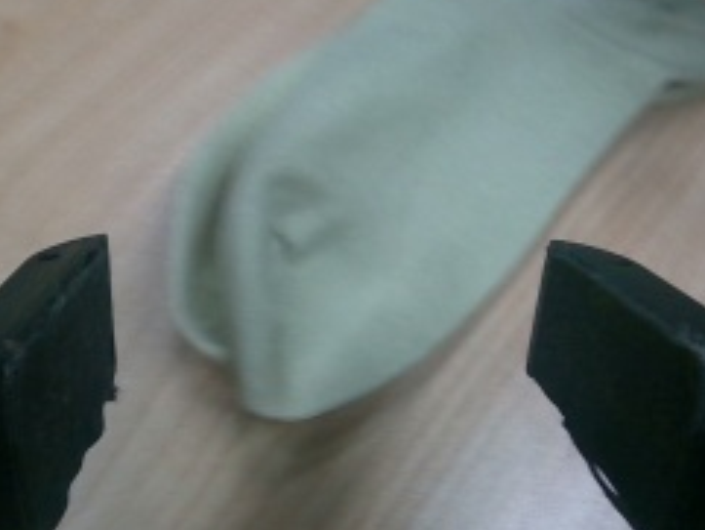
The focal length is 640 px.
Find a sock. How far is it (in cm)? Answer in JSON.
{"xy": [381, 180], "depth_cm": 16.8}
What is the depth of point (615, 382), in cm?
8.1
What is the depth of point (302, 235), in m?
0.16
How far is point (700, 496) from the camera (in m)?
0.07
